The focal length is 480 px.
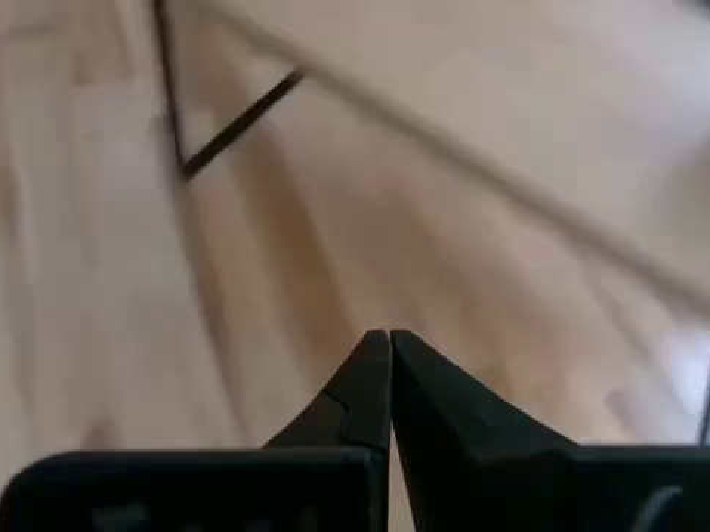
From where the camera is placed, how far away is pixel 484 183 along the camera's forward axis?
18.9 cm

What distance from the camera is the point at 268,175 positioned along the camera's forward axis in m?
0.344

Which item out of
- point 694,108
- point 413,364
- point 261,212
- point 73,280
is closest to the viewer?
point 413,364

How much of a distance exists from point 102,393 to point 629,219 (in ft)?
0.871

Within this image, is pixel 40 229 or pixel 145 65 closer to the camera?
pixel 40 229

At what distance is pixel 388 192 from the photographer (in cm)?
35.7

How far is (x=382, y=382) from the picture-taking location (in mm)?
78

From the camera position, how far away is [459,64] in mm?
213

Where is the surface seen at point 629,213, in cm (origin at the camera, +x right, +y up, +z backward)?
(10.8, 2.1, -19.1)

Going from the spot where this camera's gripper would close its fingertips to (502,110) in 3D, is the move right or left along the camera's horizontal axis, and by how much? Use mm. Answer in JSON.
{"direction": "right", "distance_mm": 53}

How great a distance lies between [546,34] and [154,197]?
0.822 feet

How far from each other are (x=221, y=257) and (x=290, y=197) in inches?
2.64

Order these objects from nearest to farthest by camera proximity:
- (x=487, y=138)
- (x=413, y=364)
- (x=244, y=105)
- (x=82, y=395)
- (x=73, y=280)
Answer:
1. (x=413, y=364)
2. (x=487, y=138)
3. (x=82, y=395)
4. (x=73, y=280)
5. (x=244, y=105)

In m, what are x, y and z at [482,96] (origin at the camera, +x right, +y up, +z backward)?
(0.055, 0.072, -0.206)

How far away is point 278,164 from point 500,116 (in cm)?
18.8

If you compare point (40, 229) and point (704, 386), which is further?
point (704, 386)

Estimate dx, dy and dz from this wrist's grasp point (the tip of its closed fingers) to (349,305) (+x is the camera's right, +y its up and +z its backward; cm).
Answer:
(-1.3, -0.6, -19.9)

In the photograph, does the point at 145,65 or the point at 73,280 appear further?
the point at 145,65

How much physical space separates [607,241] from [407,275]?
0.157m

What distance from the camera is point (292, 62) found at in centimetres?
20.0

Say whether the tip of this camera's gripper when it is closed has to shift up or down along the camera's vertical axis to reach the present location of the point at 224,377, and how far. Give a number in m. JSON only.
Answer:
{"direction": "down", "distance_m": 0.044}

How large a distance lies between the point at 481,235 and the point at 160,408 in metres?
0.241

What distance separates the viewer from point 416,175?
370mm

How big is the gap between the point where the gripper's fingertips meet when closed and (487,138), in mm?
119

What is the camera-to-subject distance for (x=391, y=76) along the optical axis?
201 mm

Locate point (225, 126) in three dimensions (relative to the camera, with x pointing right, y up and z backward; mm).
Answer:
(-96, 104, -358)

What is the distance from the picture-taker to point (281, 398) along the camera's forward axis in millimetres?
272
